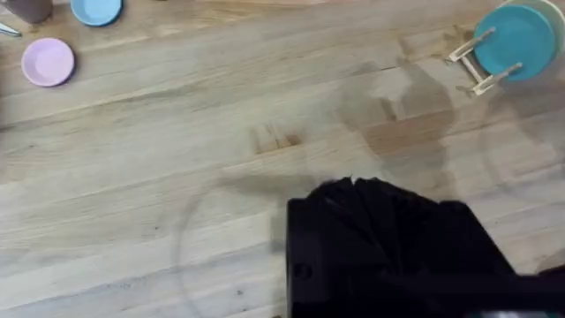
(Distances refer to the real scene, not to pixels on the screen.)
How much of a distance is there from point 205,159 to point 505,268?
17.36 inches

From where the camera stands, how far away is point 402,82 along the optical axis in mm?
539

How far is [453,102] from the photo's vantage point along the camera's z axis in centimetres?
53.9

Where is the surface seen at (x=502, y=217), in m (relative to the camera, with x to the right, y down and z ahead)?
(0.360, 0.090, 0.519)

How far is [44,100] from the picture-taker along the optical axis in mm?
514

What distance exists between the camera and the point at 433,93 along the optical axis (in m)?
0.539

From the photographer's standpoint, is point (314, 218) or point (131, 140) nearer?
point (314, 218)

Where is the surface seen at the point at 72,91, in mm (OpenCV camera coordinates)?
(-334, -114, 518)

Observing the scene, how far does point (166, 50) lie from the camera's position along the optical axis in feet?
1.743

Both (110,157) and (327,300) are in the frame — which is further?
(110,157)

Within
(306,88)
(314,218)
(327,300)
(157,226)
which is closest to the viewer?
(327,300)

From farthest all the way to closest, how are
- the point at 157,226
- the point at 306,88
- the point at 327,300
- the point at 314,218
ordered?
the point at 306,88
the point at 157,226
the point at 314,218
the point at 327,300

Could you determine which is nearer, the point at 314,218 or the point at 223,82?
the point at 314,218

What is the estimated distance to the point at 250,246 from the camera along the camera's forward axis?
499 mm

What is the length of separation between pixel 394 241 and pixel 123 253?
46.7 cm

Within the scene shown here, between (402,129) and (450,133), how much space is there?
81mm

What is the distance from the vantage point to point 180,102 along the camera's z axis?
522 millimetres

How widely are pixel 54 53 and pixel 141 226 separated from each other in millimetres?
314

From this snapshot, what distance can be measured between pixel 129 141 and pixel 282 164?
0.246 meters

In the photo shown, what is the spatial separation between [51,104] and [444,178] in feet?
2.113

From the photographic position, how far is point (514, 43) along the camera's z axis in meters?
0.482

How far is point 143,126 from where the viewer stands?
515 millimetres

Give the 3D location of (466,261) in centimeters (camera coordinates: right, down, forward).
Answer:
(7.5, 3.9, 12.8)
